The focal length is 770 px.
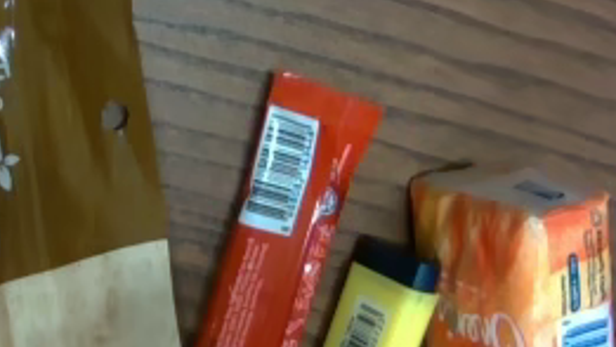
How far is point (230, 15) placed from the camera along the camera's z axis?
207 millimetres

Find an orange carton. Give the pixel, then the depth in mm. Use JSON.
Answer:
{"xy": [529, 341], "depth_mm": 198}

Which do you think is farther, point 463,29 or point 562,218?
point 463,29

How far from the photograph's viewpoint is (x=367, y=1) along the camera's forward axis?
0.220m

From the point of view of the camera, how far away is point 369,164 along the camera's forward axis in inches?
9.00

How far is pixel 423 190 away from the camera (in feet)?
0.742

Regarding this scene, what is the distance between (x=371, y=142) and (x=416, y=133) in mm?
14

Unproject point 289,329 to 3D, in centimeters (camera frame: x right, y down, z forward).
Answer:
(-0.6, 4.3, 21.6)

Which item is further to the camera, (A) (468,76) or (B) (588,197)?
(A) (468,76)

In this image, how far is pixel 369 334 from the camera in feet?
0.713

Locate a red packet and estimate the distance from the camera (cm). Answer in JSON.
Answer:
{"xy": [239, 317], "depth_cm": 21.1}

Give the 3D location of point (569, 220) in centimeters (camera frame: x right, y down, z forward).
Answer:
(5.7, 1.1, 19.2)

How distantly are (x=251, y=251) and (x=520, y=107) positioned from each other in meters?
0.091

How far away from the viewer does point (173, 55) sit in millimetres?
202

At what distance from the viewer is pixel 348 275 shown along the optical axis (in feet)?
0.740

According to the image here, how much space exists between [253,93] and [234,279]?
5.1 centimetres

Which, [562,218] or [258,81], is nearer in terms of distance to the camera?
[562,218]

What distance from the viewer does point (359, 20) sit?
220mm

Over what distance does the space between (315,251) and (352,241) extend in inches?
0.68
